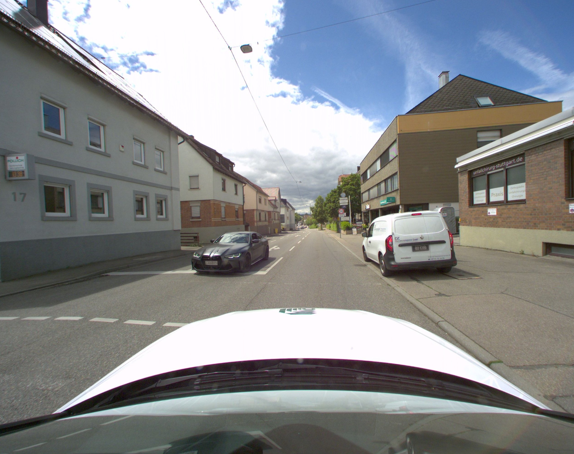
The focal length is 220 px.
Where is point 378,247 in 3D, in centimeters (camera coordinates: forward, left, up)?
(644, -272, -60)

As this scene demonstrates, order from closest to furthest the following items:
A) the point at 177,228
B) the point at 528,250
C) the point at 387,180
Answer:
the point at 528,250 → the point at 177,228 → the point at 387,180

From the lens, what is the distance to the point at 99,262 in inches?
411

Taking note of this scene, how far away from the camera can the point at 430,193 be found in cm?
1921

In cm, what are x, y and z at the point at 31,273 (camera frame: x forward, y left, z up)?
(806, 892, -159)

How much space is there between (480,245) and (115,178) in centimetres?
1806

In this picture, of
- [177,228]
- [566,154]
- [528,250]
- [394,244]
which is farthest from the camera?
[177,228]

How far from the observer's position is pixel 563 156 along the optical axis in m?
6.45

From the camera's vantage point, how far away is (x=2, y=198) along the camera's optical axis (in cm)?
749

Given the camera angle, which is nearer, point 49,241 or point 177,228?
point 49,241

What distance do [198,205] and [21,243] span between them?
48.2 ft

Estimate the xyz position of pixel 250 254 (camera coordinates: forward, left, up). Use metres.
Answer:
(8.09, 1.32, -0.99)

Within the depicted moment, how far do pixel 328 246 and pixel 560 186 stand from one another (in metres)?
11.6

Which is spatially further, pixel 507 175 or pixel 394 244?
pixel 507 175

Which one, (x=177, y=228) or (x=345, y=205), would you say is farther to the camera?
(x=345, y=205)

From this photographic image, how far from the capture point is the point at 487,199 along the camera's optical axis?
965cm

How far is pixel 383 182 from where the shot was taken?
24444 mm

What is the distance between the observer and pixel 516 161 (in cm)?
808

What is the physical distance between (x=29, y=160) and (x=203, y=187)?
14640 millimetres

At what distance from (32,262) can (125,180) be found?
5394mm

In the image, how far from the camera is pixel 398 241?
5.81m

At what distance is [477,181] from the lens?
10.7 metres

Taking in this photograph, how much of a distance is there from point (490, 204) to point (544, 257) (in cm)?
310
